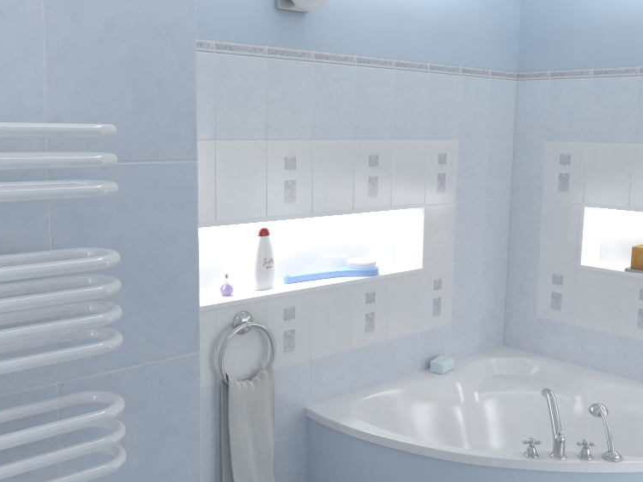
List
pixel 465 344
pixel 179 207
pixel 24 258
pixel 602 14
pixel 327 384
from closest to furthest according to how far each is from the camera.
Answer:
pixel 24 258, pixel 179 207, pixel 327 384, pixel 602 14, pixel 465 344

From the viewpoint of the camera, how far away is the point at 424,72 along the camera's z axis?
3.74 m

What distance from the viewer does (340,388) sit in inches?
142

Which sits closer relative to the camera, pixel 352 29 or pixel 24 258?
pixel 24 258

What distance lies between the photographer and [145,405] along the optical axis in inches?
50.0

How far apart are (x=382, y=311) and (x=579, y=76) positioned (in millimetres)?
1636

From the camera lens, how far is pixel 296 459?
11.4ft

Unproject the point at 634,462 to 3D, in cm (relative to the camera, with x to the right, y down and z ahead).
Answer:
(122, 87, 291)

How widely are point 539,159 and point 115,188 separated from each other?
3.50m

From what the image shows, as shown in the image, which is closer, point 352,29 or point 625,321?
point 352,29

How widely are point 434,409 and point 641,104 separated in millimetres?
1849

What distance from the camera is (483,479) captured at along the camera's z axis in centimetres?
299

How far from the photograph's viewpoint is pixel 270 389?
3.24 meters

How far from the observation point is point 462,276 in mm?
4134

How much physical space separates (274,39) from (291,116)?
33 cm

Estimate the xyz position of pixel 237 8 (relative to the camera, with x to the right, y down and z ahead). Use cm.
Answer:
(-33, -91, 298)

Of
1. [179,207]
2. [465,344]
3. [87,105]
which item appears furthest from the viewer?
[465,344]

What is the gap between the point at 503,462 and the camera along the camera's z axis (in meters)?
2.95

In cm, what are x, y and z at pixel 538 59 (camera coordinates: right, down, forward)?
(120, -100, 413)

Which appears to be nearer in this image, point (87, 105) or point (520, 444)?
point (87, 105)

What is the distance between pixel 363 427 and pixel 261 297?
0.71 metres

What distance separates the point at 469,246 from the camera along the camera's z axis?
414cm

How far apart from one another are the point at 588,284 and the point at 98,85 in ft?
11.2
